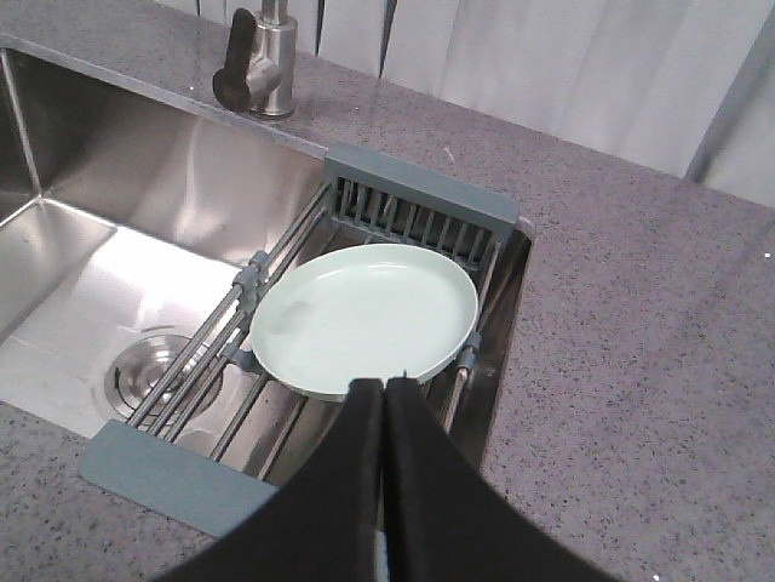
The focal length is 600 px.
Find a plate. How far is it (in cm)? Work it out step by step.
Pixel: (383, 312)
Opposite edges: (252, 345), (476, 293)
Apparent size = sqrt((476 - 252)**2 + (345 - 293)**2) = 230 px
Physical size ~ 17.8 cm
Depth = focal length * physical size / apparent size = 600 * 17.8 / 230 = 46.4 cm
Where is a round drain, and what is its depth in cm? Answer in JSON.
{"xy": [143, 363], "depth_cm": 60.8}
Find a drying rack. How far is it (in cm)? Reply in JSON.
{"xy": [375, 197], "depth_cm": 58.5}
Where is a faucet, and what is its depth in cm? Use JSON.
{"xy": [254, 81], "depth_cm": 53.9}
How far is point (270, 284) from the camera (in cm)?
50.7
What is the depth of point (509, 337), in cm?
45.2
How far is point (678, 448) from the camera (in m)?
0.399
